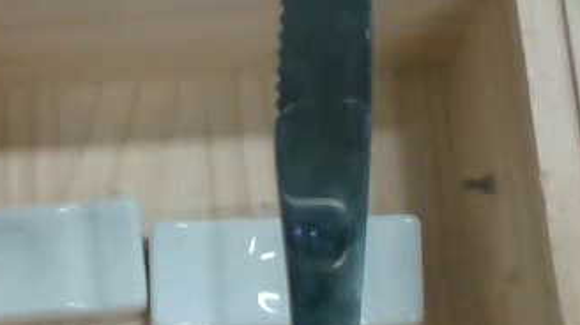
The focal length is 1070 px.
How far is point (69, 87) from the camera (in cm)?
45.6
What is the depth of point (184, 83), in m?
0.454
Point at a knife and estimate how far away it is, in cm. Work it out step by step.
Location: (322, 108)
Edges: (279, 111), (370, 113)
Size in the image = sqrt((370 - 279)^2 + (113 - 111)^2) = 91 px
True size ≈ 1.4 cm
Depth = focal length * true size / size in the image = 1070 * 1.4 / 91 = 16.5 cm
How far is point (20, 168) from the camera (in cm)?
44.9
